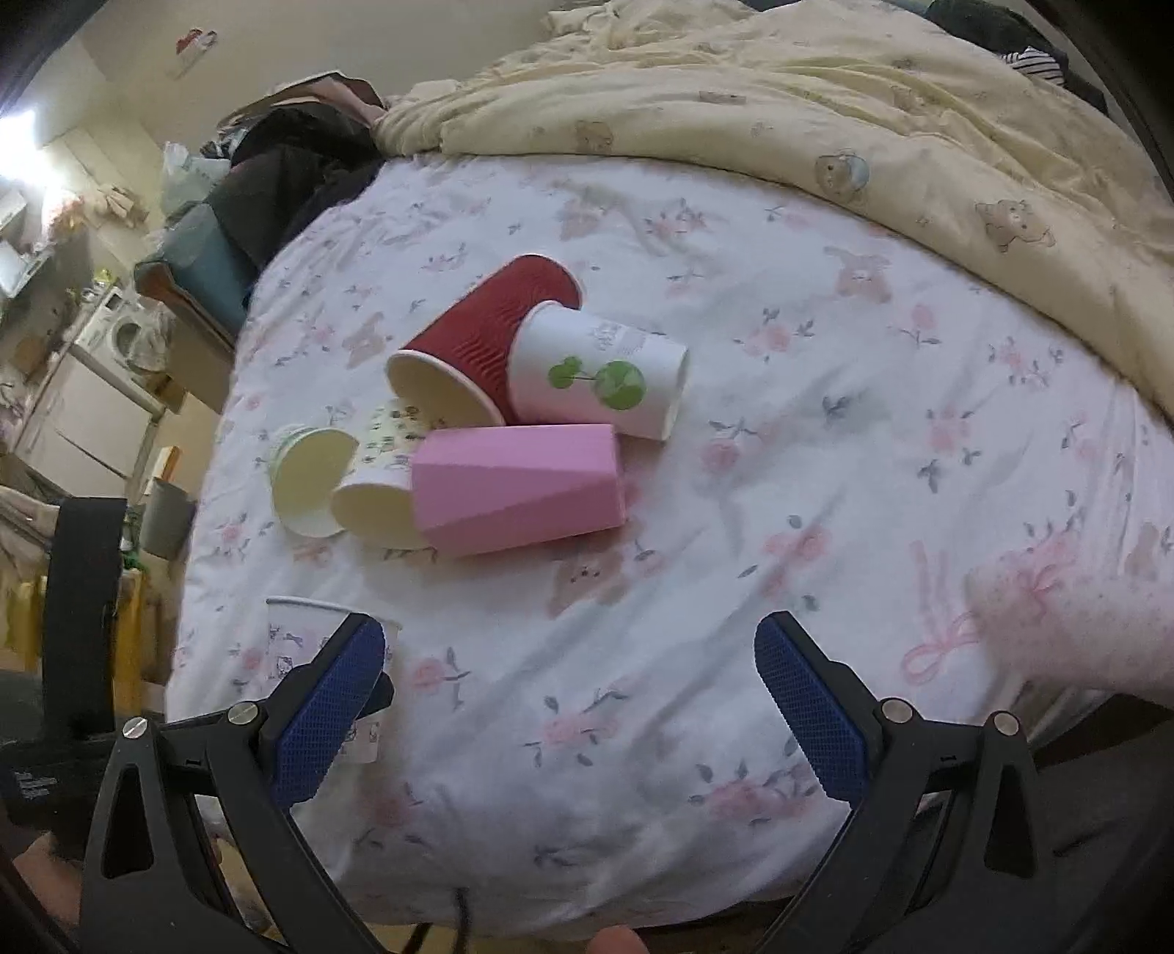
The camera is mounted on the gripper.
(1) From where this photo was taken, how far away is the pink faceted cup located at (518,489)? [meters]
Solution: 0.199 m.
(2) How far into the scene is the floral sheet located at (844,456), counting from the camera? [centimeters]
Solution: The floral sheet located at (844,456) sits about 20.0 cm away.
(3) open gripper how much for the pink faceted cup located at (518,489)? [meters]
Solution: The pink faceted cup located at (518,489): about 0.057 m.
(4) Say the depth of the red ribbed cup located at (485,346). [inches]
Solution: 9.0 in.
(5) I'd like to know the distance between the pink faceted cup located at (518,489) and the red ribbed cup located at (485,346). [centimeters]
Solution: 8.4 cm or so.
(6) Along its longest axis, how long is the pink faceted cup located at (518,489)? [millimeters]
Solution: I'd say 98 mm.
